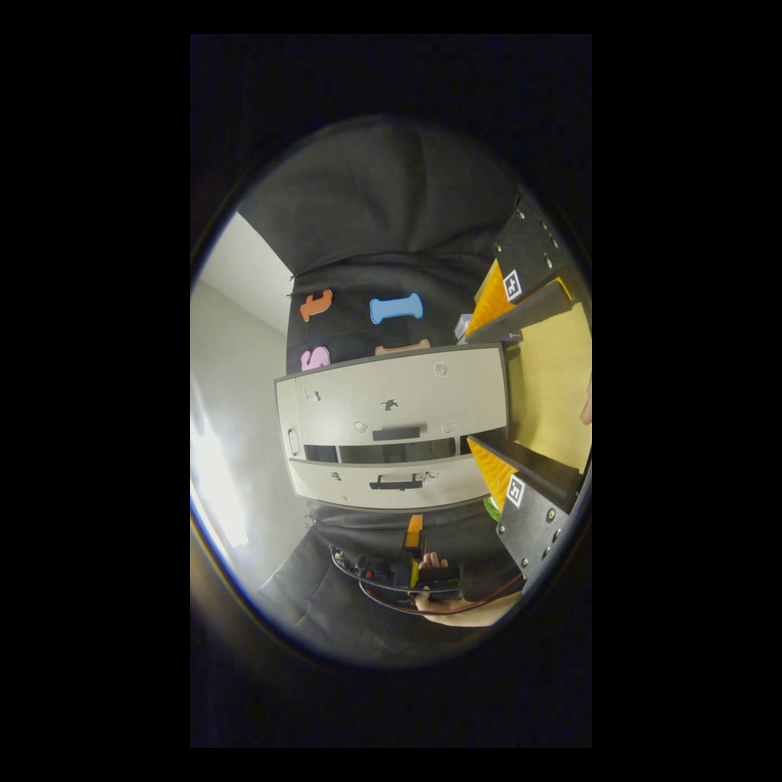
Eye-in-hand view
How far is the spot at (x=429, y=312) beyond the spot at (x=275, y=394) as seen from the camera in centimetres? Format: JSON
{"answer_cm": 24.2}
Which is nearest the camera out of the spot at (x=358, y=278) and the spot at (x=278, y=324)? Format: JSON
{"answer": "spot at (x=358, y=278)"}
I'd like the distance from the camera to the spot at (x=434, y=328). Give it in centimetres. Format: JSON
{"answer_cm": 87.4}
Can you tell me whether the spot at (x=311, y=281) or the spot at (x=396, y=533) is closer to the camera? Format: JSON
{"answer": "spot at (x=396, y=533)"}
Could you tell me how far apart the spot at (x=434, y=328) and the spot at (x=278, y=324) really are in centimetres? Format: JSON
{"answer_cm": 205.0}
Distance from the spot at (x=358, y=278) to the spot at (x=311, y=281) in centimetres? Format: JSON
{"answer_cm": 40.8}
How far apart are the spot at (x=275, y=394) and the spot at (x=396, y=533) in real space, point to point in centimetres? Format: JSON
{"answer_cm": 96.2}
